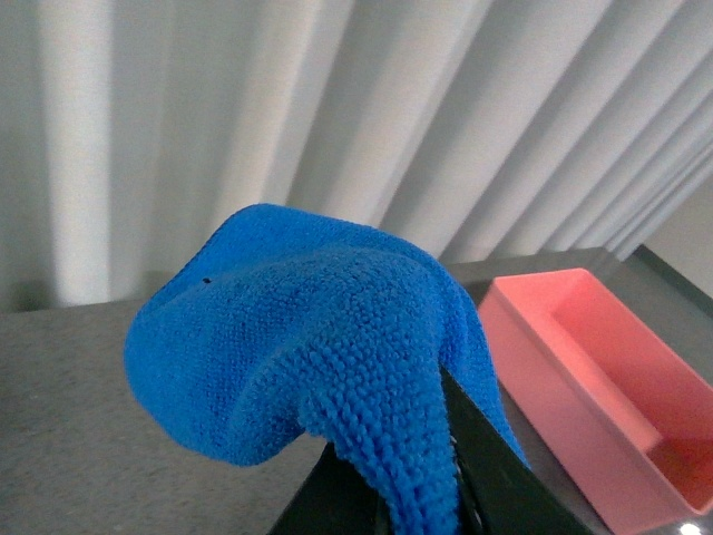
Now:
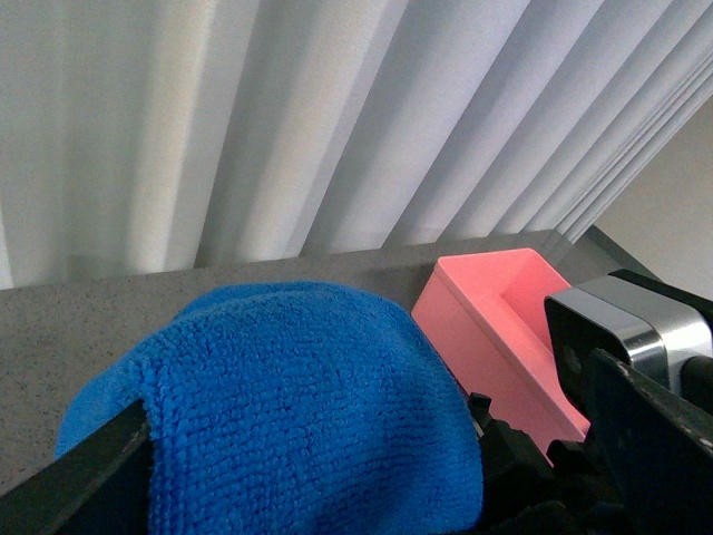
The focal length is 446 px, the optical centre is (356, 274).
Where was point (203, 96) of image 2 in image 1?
[285, 128]
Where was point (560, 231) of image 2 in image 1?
[609, 249]
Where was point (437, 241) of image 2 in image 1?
[486, 259]
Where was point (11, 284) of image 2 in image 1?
[106, 297]
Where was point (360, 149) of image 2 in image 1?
[419, 172]
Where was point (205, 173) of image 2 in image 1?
[279, 196]
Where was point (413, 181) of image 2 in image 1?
[468, 201]
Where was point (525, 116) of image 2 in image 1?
[579, 138]
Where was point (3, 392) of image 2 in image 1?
[105, 396]
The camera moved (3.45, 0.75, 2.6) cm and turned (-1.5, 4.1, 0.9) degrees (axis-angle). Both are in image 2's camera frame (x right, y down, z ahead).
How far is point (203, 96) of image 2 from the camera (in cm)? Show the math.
Same point in image 1: (285, 128)
Lens distortion: small
With the camera's turn undone = (285, 128) rotated by (1.5, -4.1, -0.9) degrees = (249, 114)
Parallax in x = 249 − 203 = 46 px
Pixels from centre = 249 − 356 = -107 px
Depth = (focal length × move right − pixels from centre × move ahead) / parallax = (446 × 3.45 − (-107) × 2.6) / 46 = (1538.7 − (-278.2)) / 46 = 1816.9 / 46 = 39.5 cm
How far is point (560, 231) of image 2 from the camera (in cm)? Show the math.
Same point in image 1: (609, 249)
Lens distortion: small
With the camera's turn undone = (609, 249) rotated by (1.5, -4.1, -0.9) degrees = (568, 235)
Parallax in x = 568 − 560 = 8 px, too small to triangulate
Estimated depth ≈ 110.9 cm
